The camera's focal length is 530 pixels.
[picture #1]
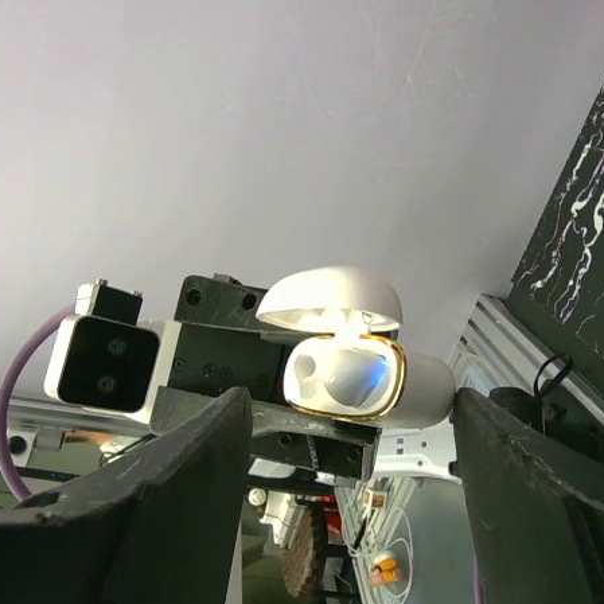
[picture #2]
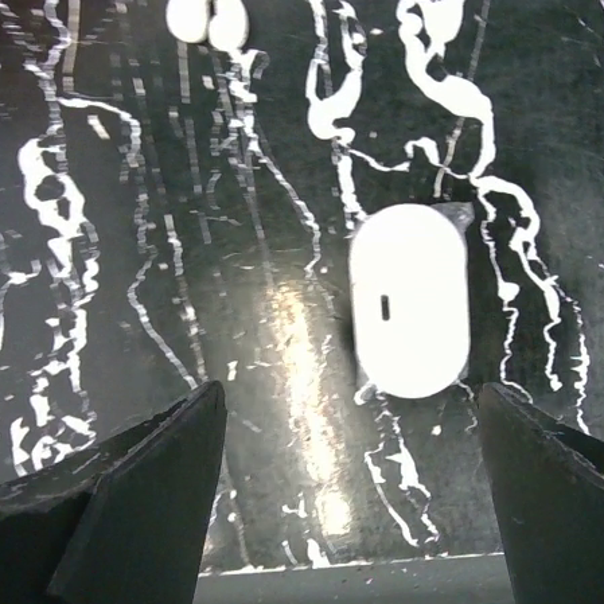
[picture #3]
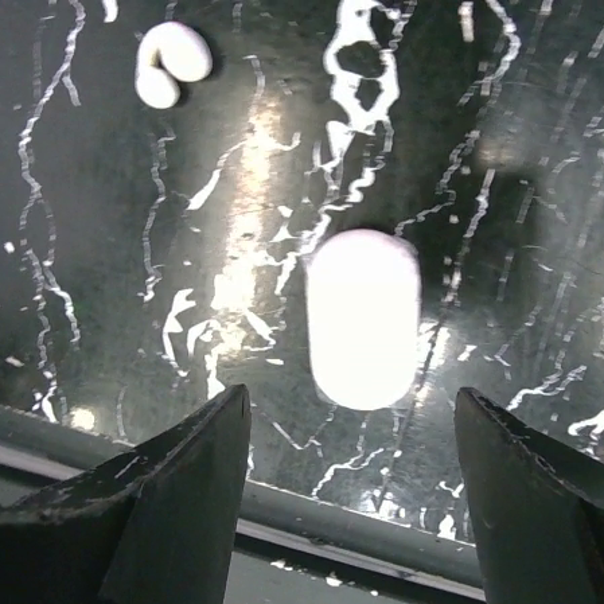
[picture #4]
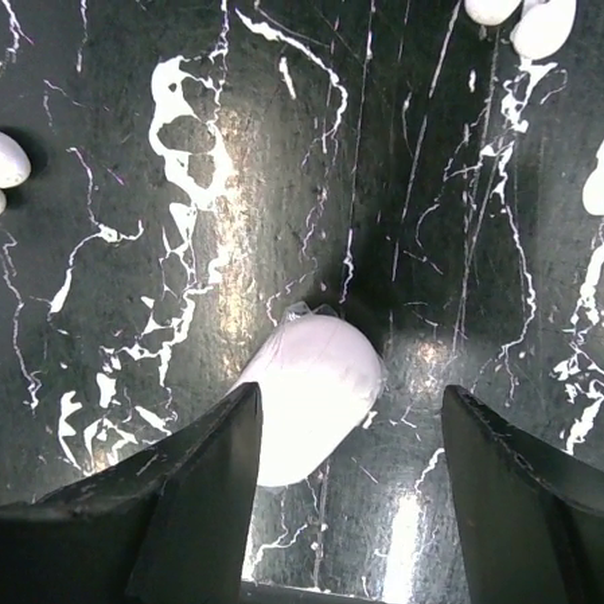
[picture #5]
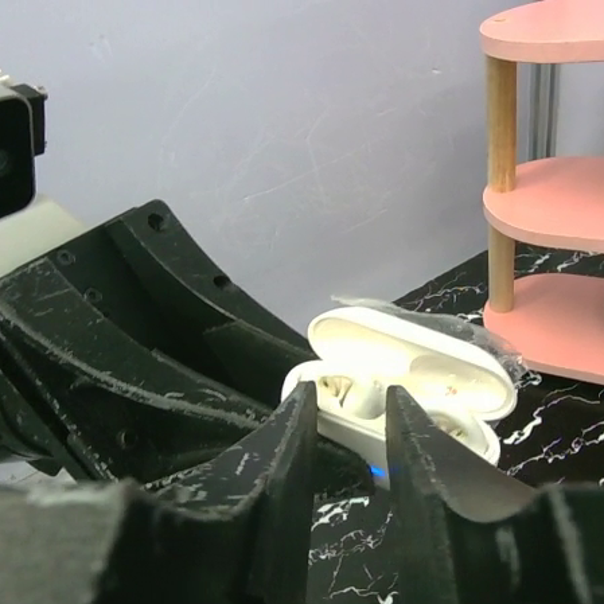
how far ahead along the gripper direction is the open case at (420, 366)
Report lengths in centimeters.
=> 1.0 cm
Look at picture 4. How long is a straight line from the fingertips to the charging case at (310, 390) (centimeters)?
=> 1.7 cm
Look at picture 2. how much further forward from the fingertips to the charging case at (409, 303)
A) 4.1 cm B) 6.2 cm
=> A) 4.1 cm
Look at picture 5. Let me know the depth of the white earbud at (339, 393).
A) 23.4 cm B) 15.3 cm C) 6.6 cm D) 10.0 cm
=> B) 15.3 cm
